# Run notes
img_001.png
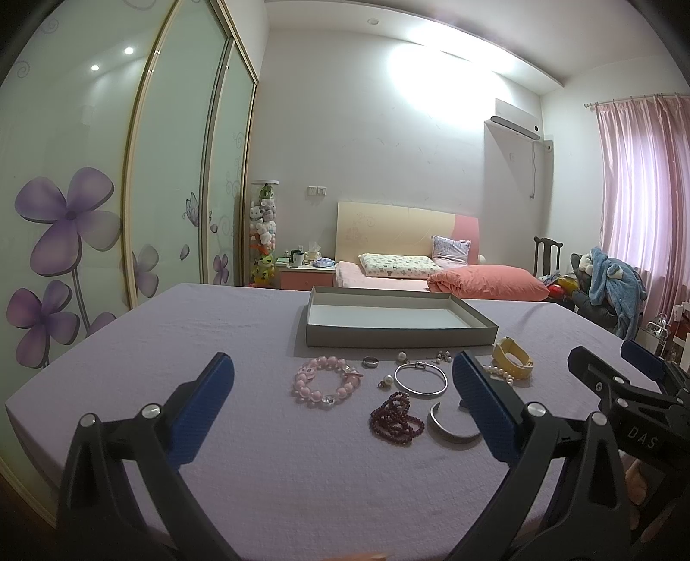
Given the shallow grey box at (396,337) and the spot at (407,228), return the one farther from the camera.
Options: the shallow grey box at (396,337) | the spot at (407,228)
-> the spot at (407,228)
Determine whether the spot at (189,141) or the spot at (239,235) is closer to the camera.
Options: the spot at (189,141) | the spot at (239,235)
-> the spot at (189,141)
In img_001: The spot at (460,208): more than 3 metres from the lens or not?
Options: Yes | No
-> No
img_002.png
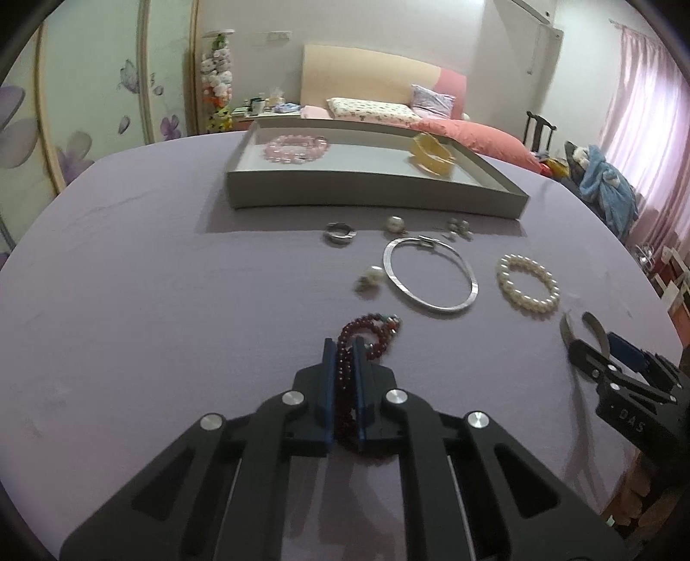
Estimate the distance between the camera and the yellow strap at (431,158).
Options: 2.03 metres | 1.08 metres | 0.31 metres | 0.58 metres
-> 0.31 metres
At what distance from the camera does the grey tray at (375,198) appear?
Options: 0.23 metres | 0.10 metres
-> 0.23 metres
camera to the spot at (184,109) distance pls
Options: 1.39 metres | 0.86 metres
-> 1.39 metres
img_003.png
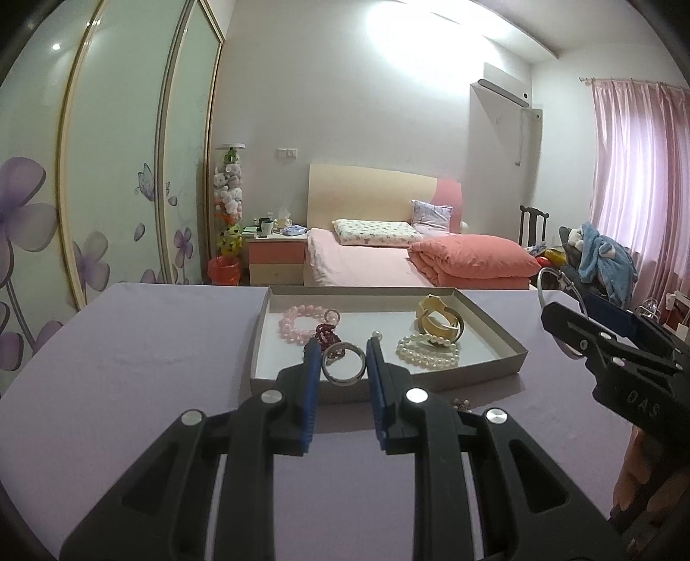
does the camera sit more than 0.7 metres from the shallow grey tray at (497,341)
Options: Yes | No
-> No
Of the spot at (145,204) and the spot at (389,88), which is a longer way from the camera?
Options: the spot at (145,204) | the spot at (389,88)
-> the spot at (389,88)
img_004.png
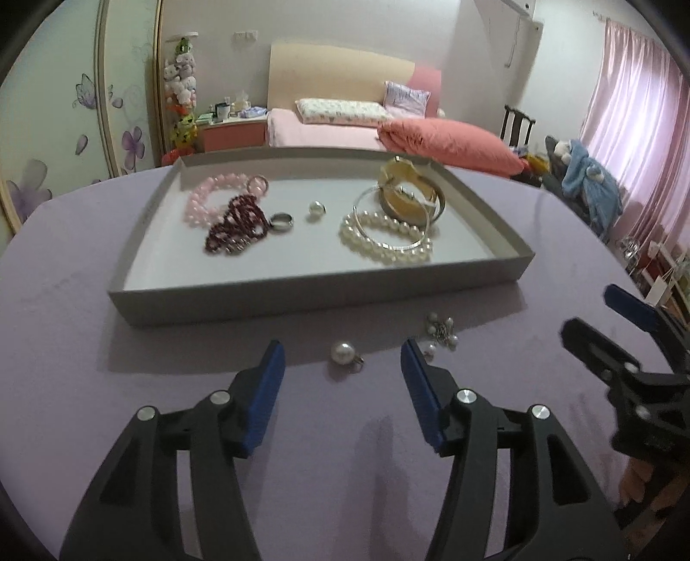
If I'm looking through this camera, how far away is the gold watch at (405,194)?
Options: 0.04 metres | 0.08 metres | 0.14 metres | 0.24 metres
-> 0.24 metres
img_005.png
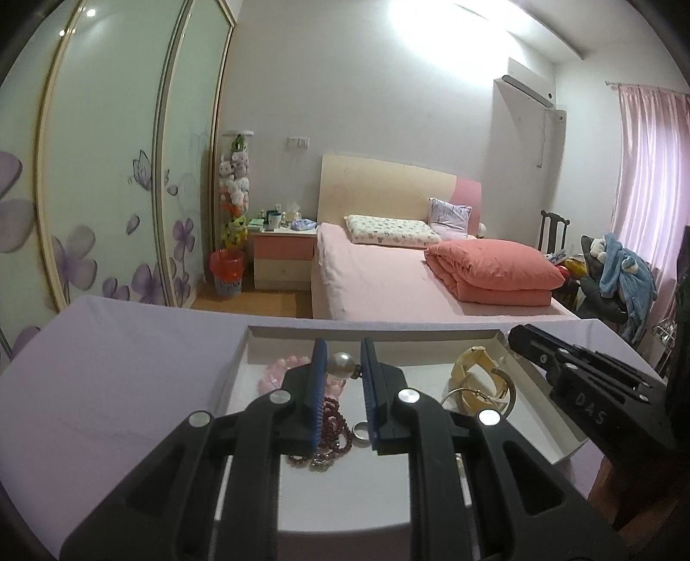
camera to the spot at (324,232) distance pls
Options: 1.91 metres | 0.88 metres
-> 1.91 metres
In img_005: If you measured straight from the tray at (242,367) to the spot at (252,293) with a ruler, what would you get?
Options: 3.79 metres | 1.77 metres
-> 1.77 metres
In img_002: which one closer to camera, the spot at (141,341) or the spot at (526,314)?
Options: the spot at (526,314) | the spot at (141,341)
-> the spot at (141,341)
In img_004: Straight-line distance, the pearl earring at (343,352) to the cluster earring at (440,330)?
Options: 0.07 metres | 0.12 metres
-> 0.07 metres
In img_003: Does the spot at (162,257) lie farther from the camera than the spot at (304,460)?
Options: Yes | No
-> Yes
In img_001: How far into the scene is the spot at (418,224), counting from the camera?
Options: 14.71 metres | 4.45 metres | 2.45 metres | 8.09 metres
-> 2.45 metres
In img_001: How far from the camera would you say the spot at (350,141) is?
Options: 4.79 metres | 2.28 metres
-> 2.28 metres
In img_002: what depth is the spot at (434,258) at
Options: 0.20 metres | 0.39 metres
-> 0.20 metres
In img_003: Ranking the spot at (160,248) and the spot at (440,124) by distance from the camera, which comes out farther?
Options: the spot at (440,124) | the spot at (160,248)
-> the spot at (440,124)
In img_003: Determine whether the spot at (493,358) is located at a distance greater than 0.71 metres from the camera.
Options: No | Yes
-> No
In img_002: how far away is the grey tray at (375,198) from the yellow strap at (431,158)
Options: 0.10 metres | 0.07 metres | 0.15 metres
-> 0.15 metres
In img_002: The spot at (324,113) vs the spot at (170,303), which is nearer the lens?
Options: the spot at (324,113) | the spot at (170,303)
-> the spot at (170,303)
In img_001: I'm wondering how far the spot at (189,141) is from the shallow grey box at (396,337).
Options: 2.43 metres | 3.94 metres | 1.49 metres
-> 1.49 metres
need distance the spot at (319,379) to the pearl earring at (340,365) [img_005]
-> 0.03 metres
